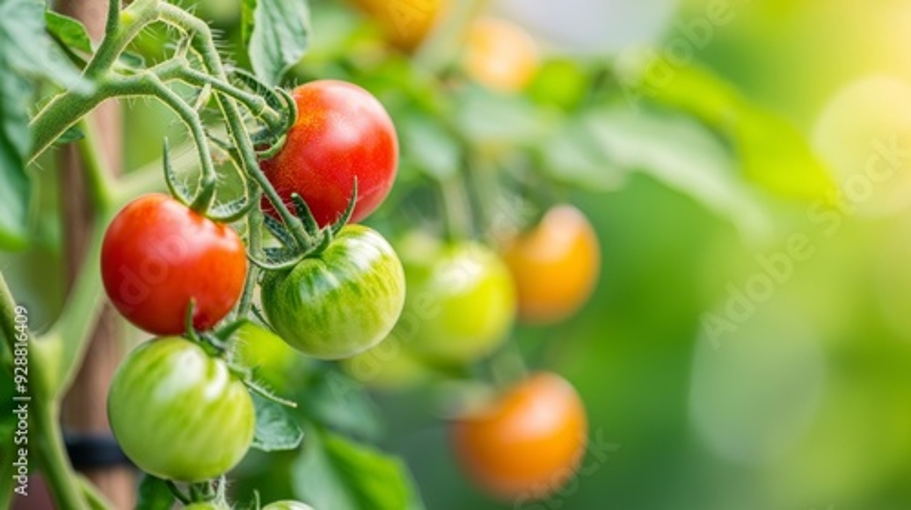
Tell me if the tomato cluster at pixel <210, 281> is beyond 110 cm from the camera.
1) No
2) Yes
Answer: 1
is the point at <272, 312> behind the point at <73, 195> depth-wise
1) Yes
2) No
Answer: 2
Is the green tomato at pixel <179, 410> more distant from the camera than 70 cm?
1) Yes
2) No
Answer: 2
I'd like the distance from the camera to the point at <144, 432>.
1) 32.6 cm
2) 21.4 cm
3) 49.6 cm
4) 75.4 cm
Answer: 3
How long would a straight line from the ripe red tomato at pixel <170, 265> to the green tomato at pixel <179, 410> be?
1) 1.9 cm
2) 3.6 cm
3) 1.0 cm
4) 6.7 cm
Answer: 2
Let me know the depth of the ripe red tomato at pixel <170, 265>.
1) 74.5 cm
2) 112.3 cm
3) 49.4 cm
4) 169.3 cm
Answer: 3
